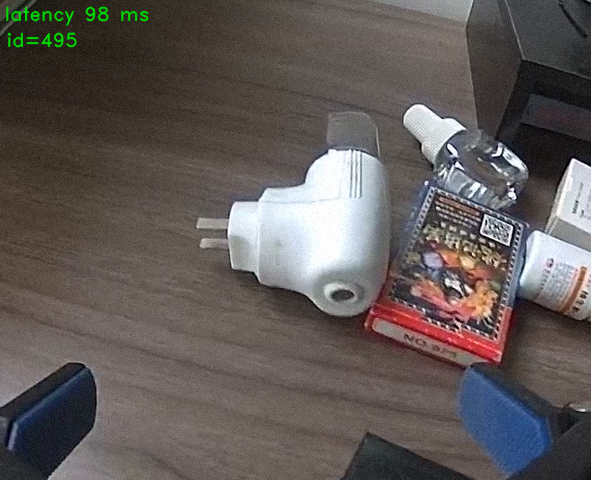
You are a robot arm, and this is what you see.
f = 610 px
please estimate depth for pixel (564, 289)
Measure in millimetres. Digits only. 257
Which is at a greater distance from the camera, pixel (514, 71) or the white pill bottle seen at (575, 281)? pixel (514, 71)
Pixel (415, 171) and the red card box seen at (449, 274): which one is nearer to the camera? red card box seen at (449, 274)
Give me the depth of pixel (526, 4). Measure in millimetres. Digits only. 347
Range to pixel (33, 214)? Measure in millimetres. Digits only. 280
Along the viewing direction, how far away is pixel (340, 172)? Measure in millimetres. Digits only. 247
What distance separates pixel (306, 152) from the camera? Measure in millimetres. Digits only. 337
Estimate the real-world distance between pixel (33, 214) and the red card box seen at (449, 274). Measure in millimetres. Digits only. 199
